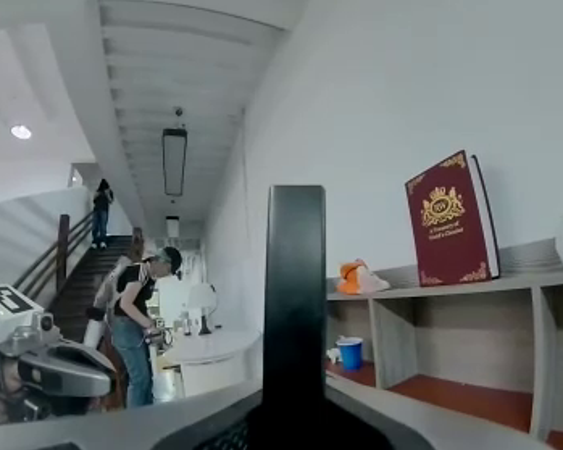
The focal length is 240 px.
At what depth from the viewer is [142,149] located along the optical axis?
251.5 centimetres

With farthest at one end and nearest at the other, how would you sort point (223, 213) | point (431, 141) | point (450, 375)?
point (223, 213) → point (431, 141) → point (450, 375)

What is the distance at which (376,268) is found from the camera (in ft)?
2.108

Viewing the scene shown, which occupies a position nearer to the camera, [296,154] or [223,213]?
[296,154]

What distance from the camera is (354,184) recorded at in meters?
0.756

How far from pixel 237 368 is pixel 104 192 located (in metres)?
4.919

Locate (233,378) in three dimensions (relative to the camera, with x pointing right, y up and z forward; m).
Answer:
(-0.257, -0.753, 1.057)

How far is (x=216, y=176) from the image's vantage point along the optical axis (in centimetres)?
327.4

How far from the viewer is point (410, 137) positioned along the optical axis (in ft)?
1.829

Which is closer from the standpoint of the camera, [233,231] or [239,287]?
[239,287]

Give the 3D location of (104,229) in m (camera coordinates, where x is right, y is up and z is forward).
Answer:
(-3.655, -0.001, 4.507)

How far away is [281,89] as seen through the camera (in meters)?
1.386

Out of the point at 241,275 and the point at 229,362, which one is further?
the point at 241,275

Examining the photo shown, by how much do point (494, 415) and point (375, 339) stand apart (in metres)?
0.268

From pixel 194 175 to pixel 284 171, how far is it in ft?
7.404

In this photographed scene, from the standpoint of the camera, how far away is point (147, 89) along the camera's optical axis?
179.0 centimetres

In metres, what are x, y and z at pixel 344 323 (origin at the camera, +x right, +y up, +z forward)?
(0.211, -0.331, 0.755)

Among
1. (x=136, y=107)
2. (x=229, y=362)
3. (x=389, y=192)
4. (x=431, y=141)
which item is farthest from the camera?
(x=136, y=107)

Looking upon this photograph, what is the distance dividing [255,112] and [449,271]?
72.33 inches

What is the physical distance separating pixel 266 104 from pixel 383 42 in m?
1.076

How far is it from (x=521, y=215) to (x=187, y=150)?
2.883 meters

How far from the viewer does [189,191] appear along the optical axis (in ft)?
11.796

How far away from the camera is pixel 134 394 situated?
4.599 feet
